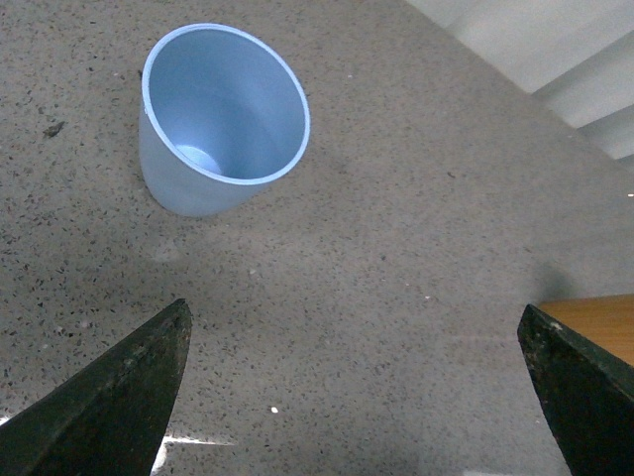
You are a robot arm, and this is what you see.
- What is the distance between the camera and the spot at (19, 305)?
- The camera is 20.7 centimeters from the spot at (19, 305).
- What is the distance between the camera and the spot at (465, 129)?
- The camera is 44.0 centimeters from the spot at (465, 129).
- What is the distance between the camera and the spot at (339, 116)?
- The camera is 35.1 centimeters from the spot at (339, 116).
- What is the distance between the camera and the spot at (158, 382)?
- The camera is 8.3 centimeters from the spot at (158, 382).
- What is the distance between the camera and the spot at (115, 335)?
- The camera is 22.6 centimeters from the spot at (115, 335).
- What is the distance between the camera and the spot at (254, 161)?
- The camera is 24.1 centimeters from the spot at (254, 161).
